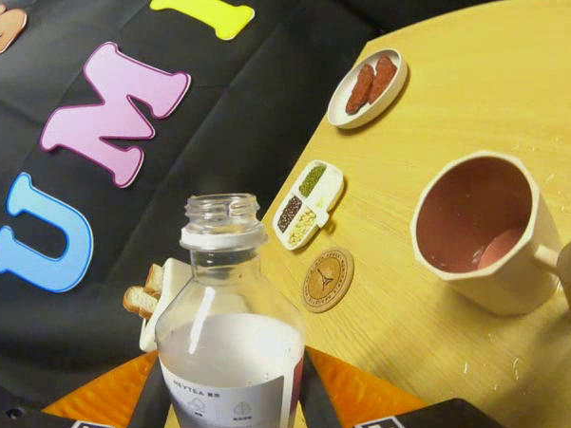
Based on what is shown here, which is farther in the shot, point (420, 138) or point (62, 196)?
point (62, 196)

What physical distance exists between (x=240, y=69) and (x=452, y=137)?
59.0cm

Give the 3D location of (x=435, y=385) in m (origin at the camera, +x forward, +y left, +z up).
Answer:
(0.182, -0.121, -0.145)

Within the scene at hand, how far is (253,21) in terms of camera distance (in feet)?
2.343

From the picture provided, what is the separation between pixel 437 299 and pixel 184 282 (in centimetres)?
37.6

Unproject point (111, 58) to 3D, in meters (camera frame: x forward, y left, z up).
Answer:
(0.607, 0.420, 0.466)

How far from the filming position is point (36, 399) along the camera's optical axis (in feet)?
2.034

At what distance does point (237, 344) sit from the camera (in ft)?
0.328

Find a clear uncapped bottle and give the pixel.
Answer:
(230, 344)

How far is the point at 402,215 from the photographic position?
1.131 feet

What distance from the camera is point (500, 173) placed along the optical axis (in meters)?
0.151

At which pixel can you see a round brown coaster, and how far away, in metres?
(328, 281), 0.362 metres

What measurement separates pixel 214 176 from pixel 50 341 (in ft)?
2.401

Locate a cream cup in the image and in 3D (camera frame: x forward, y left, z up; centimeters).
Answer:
(491, 235), at (19.9, -15.8, -1.7)

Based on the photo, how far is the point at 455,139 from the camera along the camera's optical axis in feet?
1.116

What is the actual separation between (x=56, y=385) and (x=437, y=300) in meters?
1.098

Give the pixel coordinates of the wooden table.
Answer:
(477,61)

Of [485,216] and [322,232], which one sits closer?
[485,216]

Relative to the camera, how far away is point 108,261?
679 millimetres

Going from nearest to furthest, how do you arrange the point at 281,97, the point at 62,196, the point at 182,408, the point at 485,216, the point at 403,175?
the point at 182,408
the point at 485,216
the point at 403,175
the point at 62,196
the point at 281,97

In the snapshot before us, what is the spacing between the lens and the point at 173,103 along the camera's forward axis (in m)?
0.681
